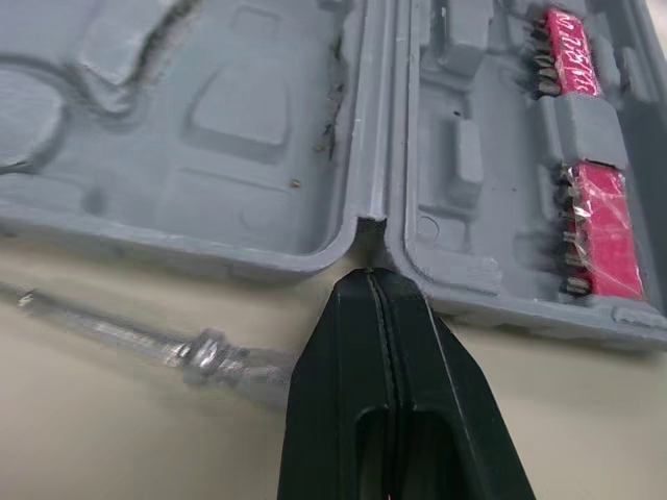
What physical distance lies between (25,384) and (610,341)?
143 millimetres

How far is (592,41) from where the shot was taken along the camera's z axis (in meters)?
0.170

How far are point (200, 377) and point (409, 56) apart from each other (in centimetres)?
11.0

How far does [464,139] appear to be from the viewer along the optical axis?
130 mm

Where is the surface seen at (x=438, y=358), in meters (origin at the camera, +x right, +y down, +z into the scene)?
(0.016, 0.017, 0.064)

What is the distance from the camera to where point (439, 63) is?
0.141 meters

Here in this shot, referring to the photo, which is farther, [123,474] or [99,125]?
[99,125]

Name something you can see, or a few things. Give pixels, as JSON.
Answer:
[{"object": "clear screwdriver", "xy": [214, 352]}]

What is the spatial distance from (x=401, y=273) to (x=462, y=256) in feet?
0.059

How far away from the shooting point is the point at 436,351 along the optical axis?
0.214 ft

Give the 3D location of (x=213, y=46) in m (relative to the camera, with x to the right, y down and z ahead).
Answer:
(-0.037, -0.061, 0.123)

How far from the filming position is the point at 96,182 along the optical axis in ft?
0.326

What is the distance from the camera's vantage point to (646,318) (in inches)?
4.22

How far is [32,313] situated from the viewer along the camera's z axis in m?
0.086

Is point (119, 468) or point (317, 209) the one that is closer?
point (119, 468)

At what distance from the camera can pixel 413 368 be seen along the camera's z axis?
0.061 meters

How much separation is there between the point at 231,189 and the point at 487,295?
0.229ft

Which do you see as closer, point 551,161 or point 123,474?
point 123,474
